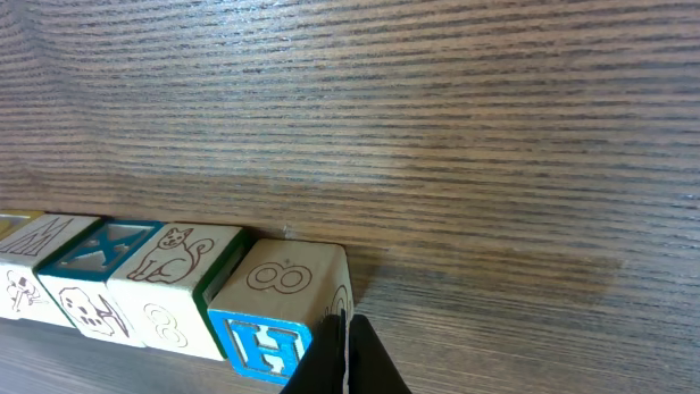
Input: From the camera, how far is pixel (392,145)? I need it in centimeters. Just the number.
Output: 9
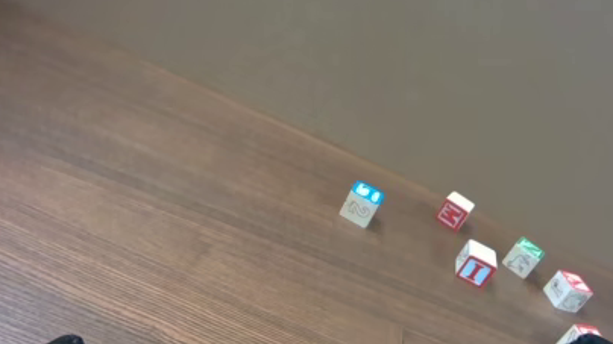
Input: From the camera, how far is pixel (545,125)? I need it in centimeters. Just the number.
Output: 57
